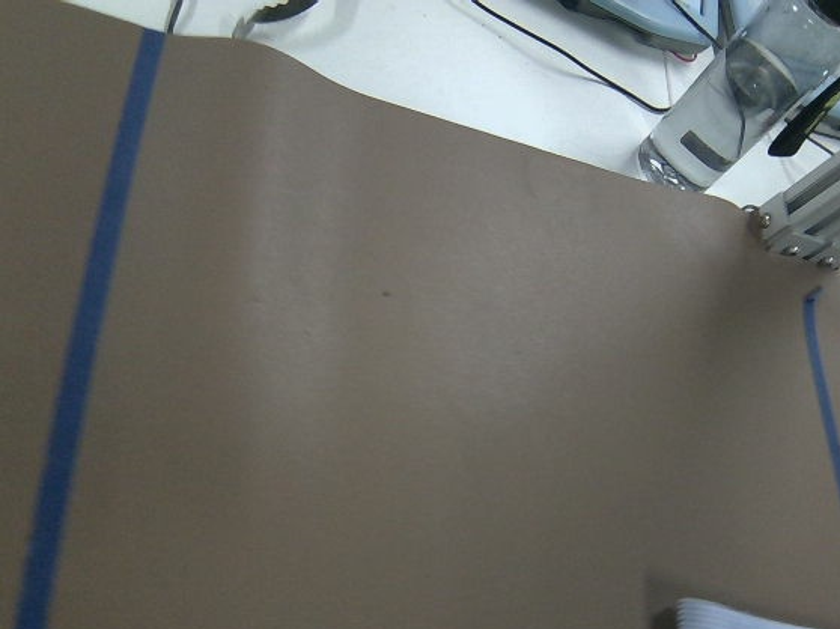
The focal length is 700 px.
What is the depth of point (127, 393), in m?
0.27
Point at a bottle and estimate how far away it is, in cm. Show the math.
Pixel: (794, 41)
Opposite edges: (728, 45), (788, 108)
Span in pixels = sqrt((788 - 728)^2 + (108 - 45)^2) = 87 px
True span ≈ 6.3 cm
Depth = focal length * true span / span in pixels = 700 * 6.3 / 87 = 50.7 cm
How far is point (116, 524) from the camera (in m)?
0.25
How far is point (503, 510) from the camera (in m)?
0.32
